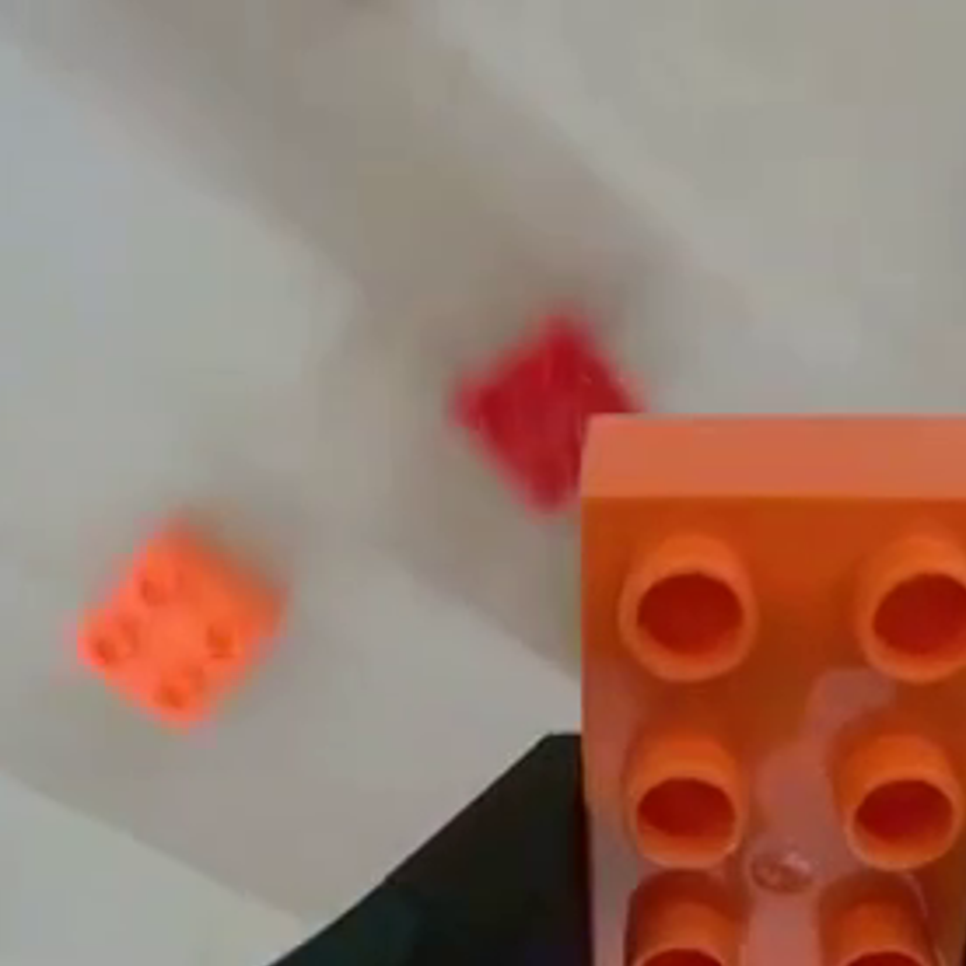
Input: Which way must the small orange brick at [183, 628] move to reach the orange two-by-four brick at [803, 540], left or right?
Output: Right.
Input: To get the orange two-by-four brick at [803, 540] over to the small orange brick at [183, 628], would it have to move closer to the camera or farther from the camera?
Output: Farther.
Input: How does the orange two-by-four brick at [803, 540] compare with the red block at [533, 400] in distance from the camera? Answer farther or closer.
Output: Closer.
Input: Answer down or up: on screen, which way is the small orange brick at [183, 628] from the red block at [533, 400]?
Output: Down.
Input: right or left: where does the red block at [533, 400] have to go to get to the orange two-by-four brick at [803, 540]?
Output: Right.
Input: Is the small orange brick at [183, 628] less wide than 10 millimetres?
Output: No.
